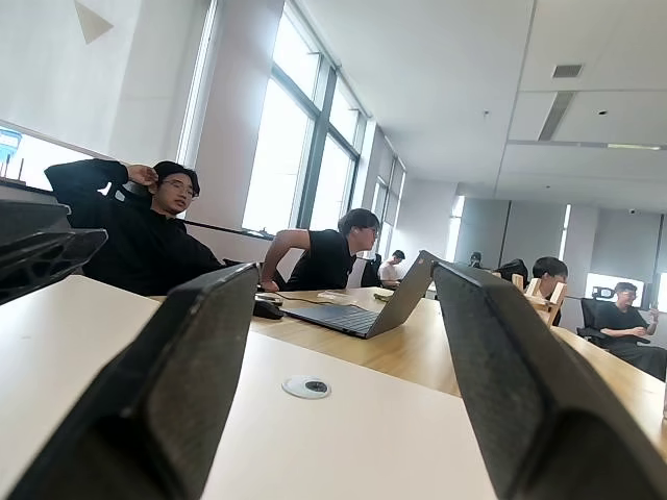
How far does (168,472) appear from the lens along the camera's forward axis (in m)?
0.06

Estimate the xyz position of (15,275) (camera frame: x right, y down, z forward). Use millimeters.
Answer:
(-159, 5, 154)

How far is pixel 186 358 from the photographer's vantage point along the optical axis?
0.201 ft

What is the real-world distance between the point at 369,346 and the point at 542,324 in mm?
574

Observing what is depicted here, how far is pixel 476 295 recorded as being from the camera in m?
0.07

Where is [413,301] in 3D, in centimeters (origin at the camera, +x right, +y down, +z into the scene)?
(18.8, 8.9, 78.7)

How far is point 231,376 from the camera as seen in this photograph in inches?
3.26

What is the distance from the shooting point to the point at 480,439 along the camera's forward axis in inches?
2.93

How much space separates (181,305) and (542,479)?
0.07m

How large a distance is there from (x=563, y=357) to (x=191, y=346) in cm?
7.1

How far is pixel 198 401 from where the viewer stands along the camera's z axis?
2.60 inches

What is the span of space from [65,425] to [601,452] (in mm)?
80

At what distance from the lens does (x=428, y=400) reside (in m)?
0.35

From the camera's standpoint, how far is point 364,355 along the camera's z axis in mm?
554

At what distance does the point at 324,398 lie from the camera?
313 millimetres

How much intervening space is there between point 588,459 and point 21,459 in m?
0.26

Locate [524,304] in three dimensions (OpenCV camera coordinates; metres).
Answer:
(0.040, 0.008, 0.067)
